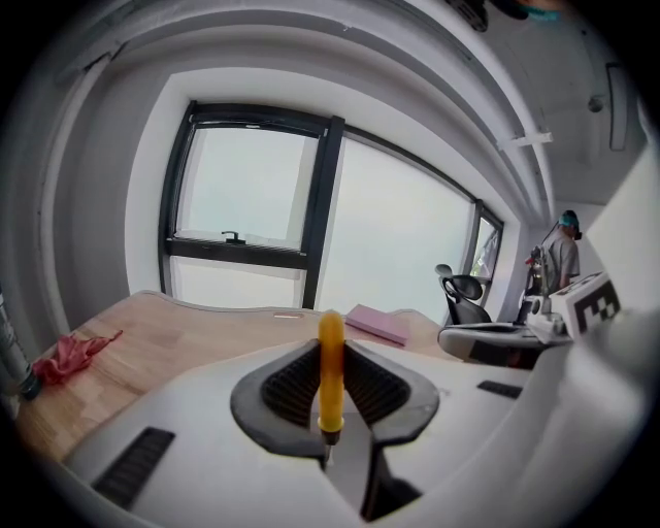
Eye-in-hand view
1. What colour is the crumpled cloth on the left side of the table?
Red
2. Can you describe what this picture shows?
A gripper holds a yellow-handled tool above a wooden table in a room with large windows, while a person stands in the background on the right.
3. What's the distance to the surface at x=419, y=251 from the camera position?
1.206 m
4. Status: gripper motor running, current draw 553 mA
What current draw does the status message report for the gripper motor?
The gripper motor's current draw is reported as 553 mA.
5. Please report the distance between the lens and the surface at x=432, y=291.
1.363 m
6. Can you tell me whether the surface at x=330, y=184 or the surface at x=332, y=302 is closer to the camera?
The surface at x=330, y=184
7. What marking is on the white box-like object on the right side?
It has a black and white blocky square pattern, like a printed marker.
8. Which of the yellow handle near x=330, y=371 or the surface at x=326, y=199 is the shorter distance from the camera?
The yellow handle near x=330, y=371
